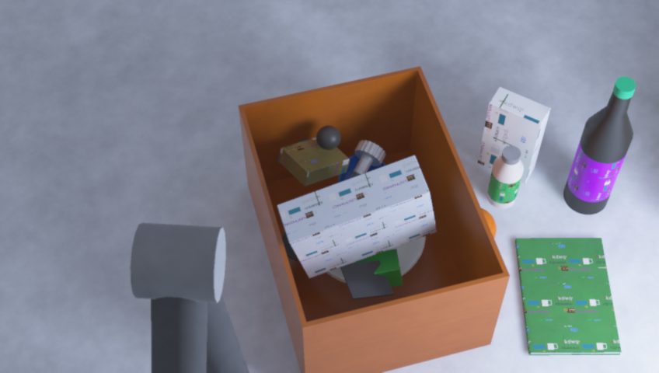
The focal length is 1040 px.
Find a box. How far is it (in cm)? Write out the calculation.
Position in the image: (359, 217)
Endpoints: (289, 243), (429, 192)
Size in the image = sqrt((429 - 289)^2 + (243 - 192)^2) = 149 px
Actual size ≈ 20.8 cm
Depth = focal length * actual size / size in the image = 1040 * 20.8 / 149 = 145.2 cm
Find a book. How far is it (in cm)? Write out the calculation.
Position in the image: (566, 297)
Endpoints: (522, 302), (610, 291)
Size in the image = sqrt((610 - 522)^2 + (302 - 291)^2) = 89 px
Actual size ≈ 14.5 cm
Depth = focal length * actual size / size in the image = 1040 * 14.5 / 89 = 169.4 cm
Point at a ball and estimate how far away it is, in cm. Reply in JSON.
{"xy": [328, 137], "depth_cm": 165.9}
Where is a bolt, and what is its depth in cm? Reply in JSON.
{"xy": [367, 157], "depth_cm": 168.3}
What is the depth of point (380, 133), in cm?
178.6
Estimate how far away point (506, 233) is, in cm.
175.7
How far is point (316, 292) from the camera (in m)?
1.692
